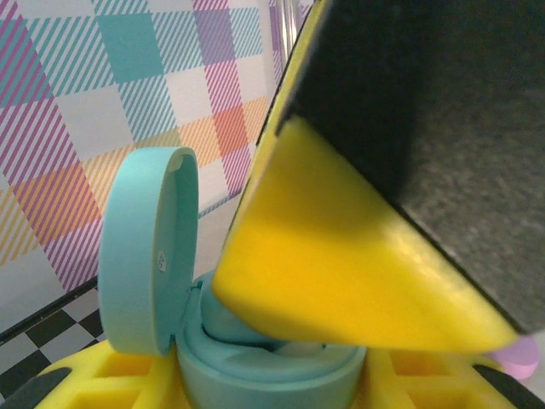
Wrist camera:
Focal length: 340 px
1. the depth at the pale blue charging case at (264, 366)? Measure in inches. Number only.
2
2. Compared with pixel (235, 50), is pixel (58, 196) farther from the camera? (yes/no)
no
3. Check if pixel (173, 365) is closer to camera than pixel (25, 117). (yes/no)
yes
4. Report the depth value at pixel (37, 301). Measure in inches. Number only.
18
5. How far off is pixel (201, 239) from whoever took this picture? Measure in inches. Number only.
22
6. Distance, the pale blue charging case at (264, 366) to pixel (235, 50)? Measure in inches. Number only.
27
